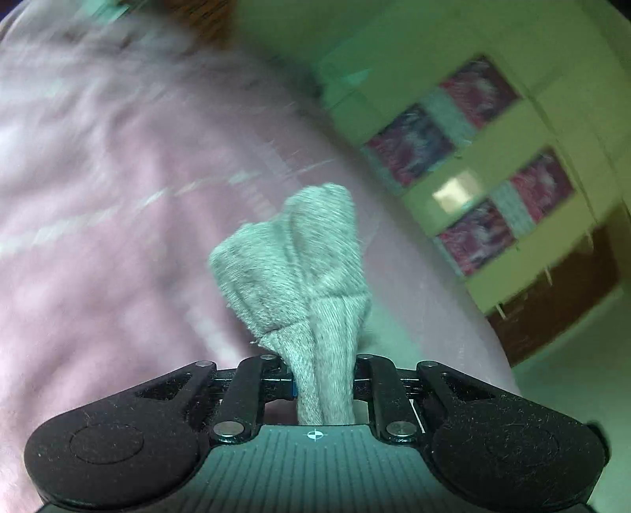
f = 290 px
> Which one is closer up, pixel column 490, row 294 or pixel column 107, row 160? Reply in plain English.
That would be pixel column 107, row 160.
> Which one is closer up, pixel column 250, row 490 or pixel column 473, row 285? Reply in plain English.
That would be pixel column 250, row 490.
> Which one is closer up, pixel column 381, row 397 or pixel column 348, row 54? Reply in plain English.
That would be pixel column 381, row 397.
> Is pixel column 432, row 40 out past 65 centimeters from the camera?
Yes.
> What distance is there between pixel column 107, row 160 and pixel column 432, row 40? Reply in plain English.
Around 188 centimeters.
